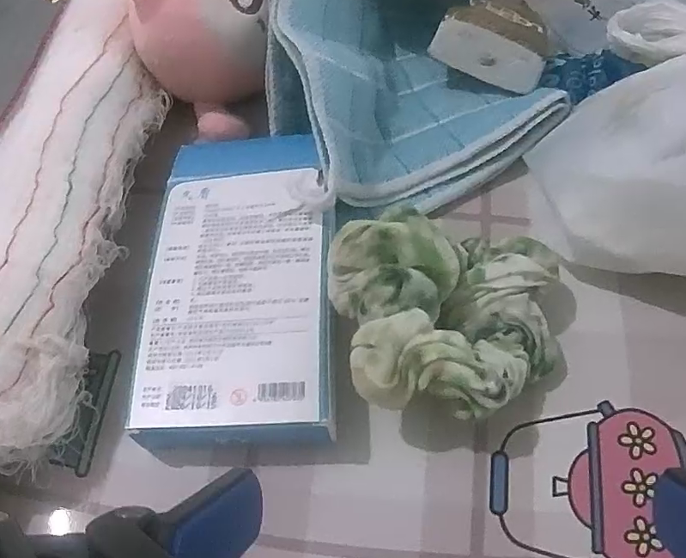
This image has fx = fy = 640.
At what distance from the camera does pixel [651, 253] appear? 22.3 centimetres
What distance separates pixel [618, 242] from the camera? 23.0 centimetres
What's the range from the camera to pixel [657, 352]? 23.1 centimetres
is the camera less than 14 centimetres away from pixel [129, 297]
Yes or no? no
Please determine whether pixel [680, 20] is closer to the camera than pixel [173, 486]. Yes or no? no
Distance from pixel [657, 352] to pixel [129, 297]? 21.7 centimetres
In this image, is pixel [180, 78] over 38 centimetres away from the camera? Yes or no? no
